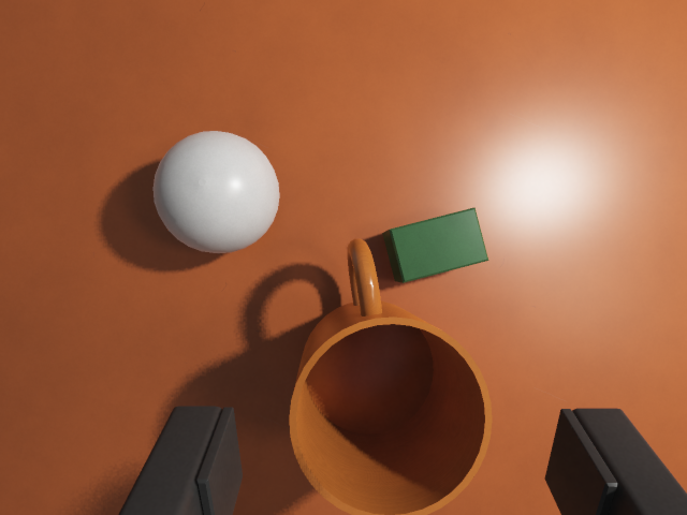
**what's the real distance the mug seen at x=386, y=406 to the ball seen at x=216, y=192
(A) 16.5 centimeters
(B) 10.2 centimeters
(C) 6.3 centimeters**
(A) 16.5 centimeters

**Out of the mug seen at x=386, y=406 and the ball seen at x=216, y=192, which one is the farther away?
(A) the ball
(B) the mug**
(B) the mug

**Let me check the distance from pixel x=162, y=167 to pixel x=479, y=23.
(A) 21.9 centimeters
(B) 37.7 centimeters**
(A) 21.9 centimeters

